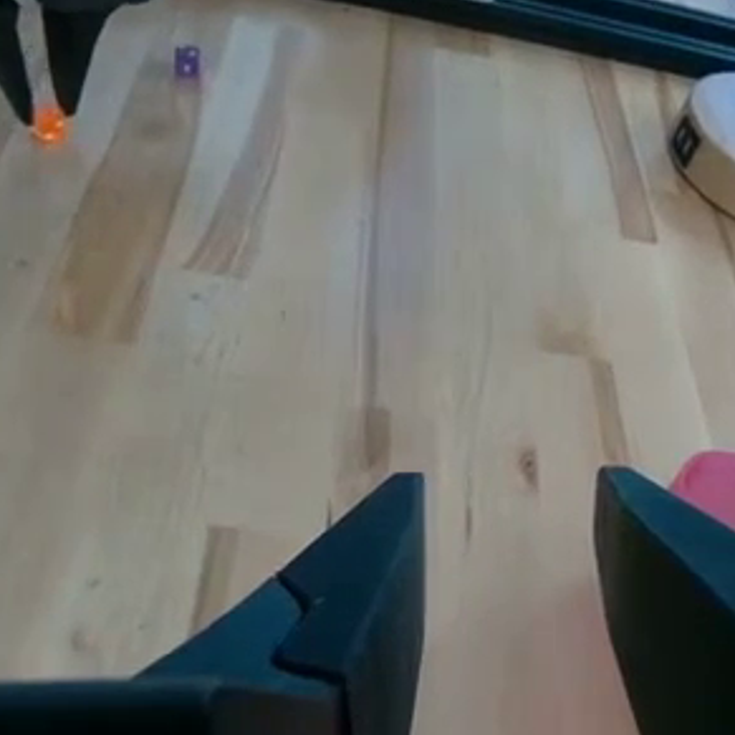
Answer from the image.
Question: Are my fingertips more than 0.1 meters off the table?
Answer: yep

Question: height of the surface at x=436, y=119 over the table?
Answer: 0.000 meters

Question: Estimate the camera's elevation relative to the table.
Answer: 0.282 meters

